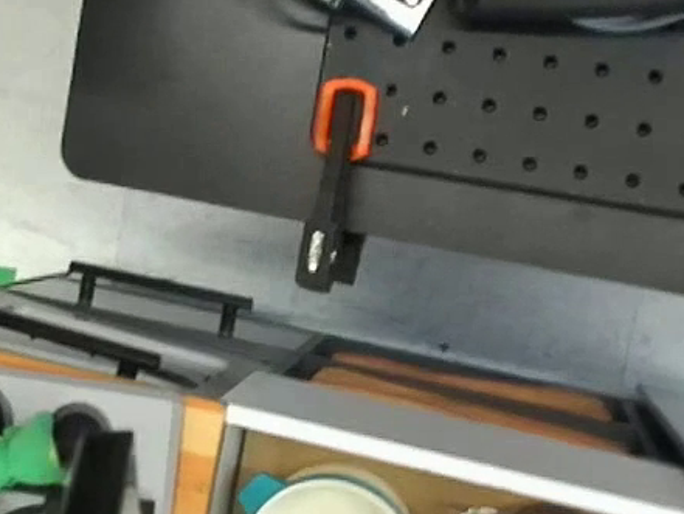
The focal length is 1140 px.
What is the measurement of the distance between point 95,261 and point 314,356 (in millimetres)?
371

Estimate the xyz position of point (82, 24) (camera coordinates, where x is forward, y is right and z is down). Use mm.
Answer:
(649, -148, -132)

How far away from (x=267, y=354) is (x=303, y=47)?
1.876 ft

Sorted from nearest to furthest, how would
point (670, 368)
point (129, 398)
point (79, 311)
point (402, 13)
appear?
point (402, 13) < point (129, 398) < point (79, 311) < point (670, 368)

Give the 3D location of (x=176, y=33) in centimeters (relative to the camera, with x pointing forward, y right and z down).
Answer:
(63.7, -9.3, -12.3)

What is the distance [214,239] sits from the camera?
1397 mm

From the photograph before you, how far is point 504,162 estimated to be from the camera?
61.1 cm

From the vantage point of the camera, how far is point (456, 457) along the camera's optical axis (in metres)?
0.800

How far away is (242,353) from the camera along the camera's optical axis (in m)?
1.121

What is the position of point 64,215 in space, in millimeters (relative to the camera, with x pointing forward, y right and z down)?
(1425, -351, -53)

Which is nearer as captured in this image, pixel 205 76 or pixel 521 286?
pixel 205 76

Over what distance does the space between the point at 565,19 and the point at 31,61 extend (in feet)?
3.237

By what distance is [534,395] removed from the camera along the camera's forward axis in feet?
4.079

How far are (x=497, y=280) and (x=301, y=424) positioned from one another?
0.596 metres

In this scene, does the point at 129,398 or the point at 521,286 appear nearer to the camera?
the point at 129,398

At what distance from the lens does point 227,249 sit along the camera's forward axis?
139.6 centimetres

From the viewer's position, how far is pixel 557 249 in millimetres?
618

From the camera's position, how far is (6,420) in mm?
800

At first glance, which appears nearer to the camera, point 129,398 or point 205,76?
point 205,76

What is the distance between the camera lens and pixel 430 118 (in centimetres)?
61.4

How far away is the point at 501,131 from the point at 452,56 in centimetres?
4.7

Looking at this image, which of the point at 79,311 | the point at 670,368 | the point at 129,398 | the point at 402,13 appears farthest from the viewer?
the point at 670,368

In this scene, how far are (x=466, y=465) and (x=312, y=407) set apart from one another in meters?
0.131
